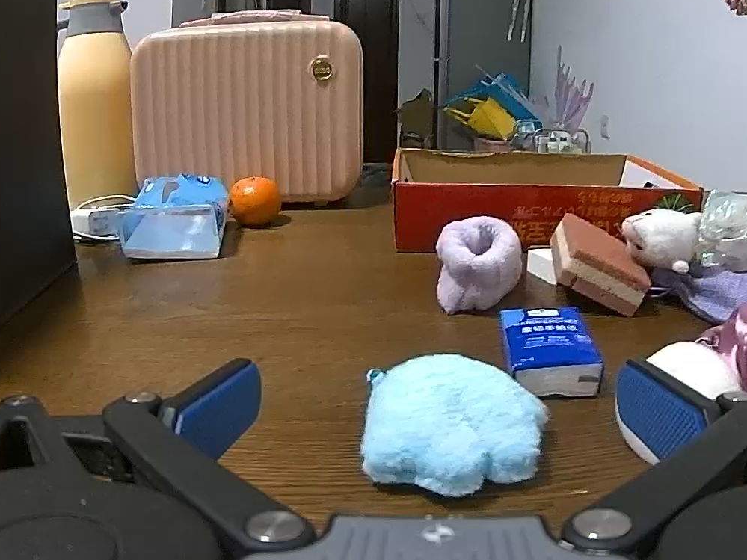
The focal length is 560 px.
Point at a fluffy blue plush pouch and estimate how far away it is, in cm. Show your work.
Pixel: (455, 427)
Edge pixels: (365, 413), (543, 439)
Span in the image = sqrt((543 - 365)^2 + (439 - 413)^2) = 180 px
Actual span ≈ 8.3 cm
Depth = focal length * actual span / span in the image = 560 * 8.3 / 180 = 25.8 cm
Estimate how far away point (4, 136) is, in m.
0.352
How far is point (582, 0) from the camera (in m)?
2.306
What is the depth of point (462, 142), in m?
3.268
